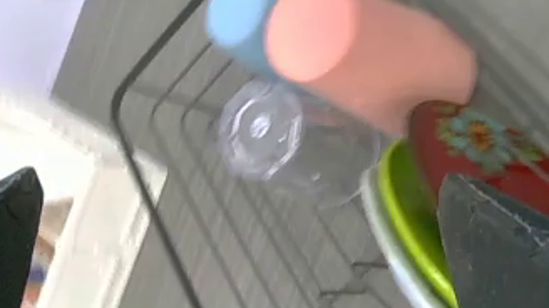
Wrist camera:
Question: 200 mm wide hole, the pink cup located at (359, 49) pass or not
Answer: Yes

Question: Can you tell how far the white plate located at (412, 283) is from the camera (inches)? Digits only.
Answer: 11.9

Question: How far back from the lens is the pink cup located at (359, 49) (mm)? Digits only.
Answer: 349

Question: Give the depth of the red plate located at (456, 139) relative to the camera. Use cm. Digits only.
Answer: 37.6

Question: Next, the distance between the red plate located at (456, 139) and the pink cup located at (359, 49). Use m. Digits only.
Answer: 0.082

